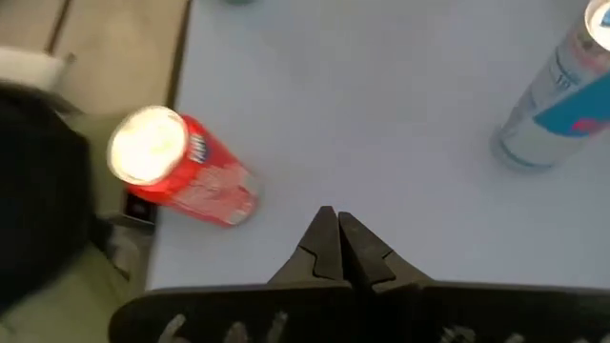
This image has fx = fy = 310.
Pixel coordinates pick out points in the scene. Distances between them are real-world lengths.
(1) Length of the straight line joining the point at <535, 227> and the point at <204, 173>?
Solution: 255 millimetres
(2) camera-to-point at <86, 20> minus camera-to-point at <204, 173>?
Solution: 1031 millimetres
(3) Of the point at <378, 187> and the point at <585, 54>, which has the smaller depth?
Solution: the point at <585, 54>
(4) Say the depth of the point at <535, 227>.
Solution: 241 millimetres
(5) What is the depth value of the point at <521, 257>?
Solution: 234 millimetres
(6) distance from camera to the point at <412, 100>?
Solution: 307 millimetres
